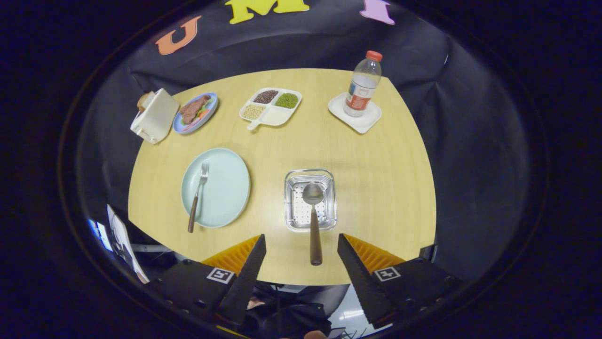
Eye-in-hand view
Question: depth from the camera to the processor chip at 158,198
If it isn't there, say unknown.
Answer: unknown

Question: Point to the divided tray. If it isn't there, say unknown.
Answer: 271,107

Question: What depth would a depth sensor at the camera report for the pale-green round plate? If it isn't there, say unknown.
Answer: 12.6 in

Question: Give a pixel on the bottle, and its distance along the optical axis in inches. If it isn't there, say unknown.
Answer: 363,85, 10.0 in

